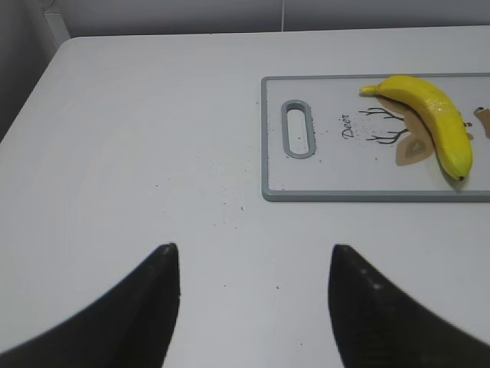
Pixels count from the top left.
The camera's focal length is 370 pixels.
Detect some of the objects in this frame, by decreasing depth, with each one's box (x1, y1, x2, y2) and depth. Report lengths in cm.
- gray cutting board: [261, 74, 490, 202]; 46.5 cm
- yellow banana: [361, 75, 472, 180]; 44.6 cm

